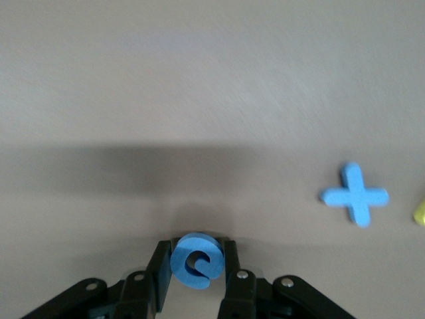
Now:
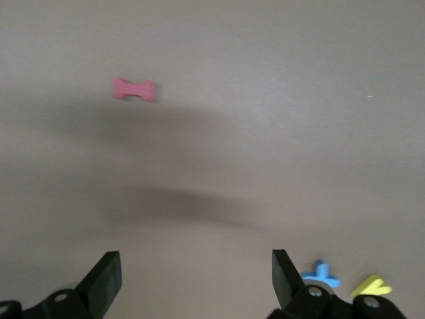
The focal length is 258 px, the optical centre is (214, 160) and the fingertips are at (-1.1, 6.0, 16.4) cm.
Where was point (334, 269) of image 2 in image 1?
[373, 176]
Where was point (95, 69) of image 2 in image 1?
out of view
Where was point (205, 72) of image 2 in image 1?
out of view
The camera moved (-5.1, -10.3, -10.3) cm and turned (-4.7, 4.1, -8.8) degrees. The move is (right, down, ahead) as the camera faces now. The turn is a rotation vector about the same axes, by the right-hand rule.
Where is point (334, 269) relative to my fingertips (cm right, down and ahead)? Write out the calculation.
Match in image 1: (373, 176)
Lens distortion: small
Without the rotation = (373, 176) rotated by (4.7, -4.1, 8.8) degrees = (345, 176)
Shift in y = 176 - 269 = -93 px
Pixels from centre = 176 - 160 = 16 px
Depth = (focal length * move down - pixels from centre * move ahead) / shift = (258 * (-10.3) - 16 * (-10.3)) / (-93) = (-2657.4 - (-164.8)) / (-93) = -2492.6 / (-93) = 26.8 cm
Right of the camera: about 12.7 cm
Down from the camera: about 11.5 cm
Offset = (right, down, depth) - fingertips = (12.7, 11.5, 26.8) - (-1.1, 6.0, 16.4) = (13.8, 5.5, 10.4) cm
Would the fingertips close on that exact spot? no
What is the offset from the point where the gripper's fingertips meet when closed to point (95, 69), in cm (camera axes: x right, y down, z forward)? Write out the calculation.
Match in image 1: out of view, so can't triangulate
Depth by eye: about 21.5 cm
Right of the camera = (x - centre x) * depth / focal length = (95 - 214) * 21.5 / 258 = -9.9 cm
Down from the camera = (y - centre y) * depth / focal length = (69 - 160) * 21.5 / 258 = -7.6 cm
Offset = (right, down, depth) - fingertips = (-9.9, -7.6, 21.5) - (-1.1, 6.0, 16.4) = (-8.8, -13.6, 5.1) cm
Would the fingertips close on that exact spot? no
